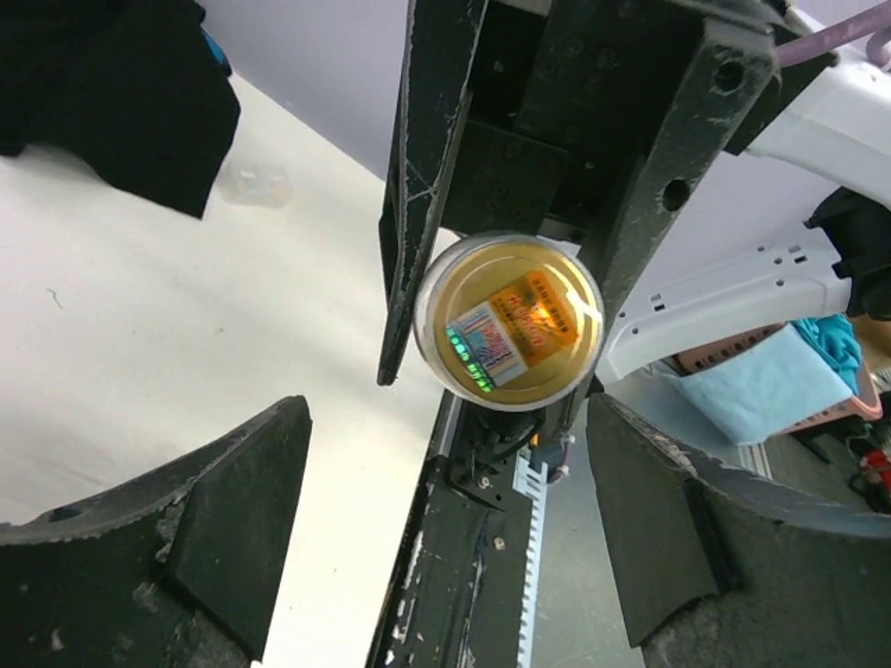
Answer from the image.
The remaining forward travel before the fingers are even with the black cloth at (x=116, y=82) is 0.342 m.
Right now, the container at (x=508, y=309) is 0.041 m from the gripper tips.
The lateral shift required before the jaws line up with the black cloth is 0.260 m left.
